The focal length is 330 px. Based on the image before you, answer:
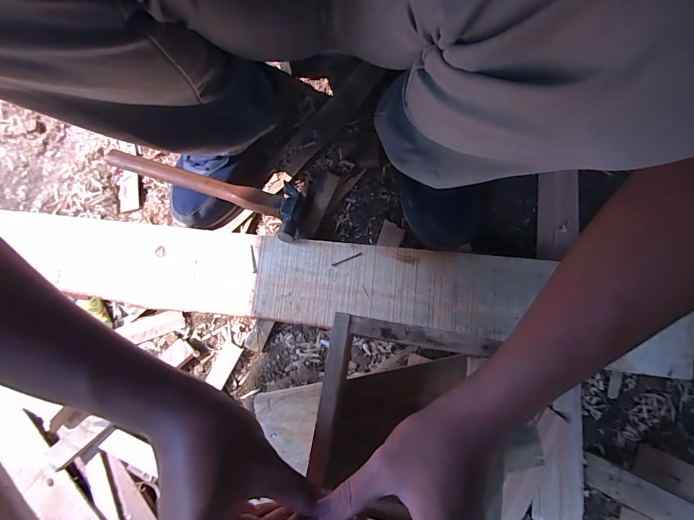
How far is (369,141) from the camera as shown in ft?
1.701

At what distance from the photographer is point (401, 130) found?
0.420 metres

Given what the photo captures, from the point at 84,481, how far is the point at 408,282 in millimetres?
488

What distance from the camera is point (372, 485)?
8.55 inches

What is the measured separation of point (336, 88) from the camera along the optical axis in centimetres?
56.6

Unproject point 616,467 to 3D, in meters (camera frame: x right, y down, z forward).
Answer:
(0.310, 0.239, 0.380)

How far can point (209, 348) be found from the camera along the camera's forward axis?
1.560 feet

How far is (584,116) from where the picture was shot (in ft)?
0.408

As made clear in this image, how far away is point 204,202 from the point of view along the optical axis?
18.89 inches

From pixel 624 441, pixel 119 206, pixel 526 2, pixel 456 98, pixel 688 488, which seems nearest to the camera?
pixel 526 2

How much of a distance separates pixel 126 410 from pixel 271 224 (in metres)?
0.349

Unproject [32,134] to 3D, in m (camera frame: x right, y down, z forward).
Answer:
(-0.542, -0.217, 0.569)

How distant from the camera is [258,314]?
46.1 cm

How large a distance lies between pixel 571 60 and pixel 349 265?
36.5 centimetres

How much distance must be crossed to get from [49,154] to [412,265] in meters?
0.636

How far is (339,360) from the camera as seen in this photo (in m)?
0.284

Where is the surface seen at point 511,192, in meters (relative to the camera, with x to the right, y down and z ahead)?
(0.254, -0.104, 0.508)

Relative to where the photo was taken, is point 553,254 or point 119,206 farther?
point 119,206

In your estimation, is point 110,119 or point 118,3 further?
point 110,119

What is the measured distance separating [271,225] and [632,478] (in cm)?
54.7

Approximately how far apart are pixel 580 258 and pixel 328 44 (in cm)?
36.5

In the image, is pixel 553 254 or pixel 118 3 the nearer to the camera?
pixel 118 3

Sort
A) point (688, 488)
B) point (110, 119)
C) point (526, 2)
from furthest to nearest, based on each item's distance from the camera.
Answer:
point (688, 488)
point (110, 119)
point (526, 2)
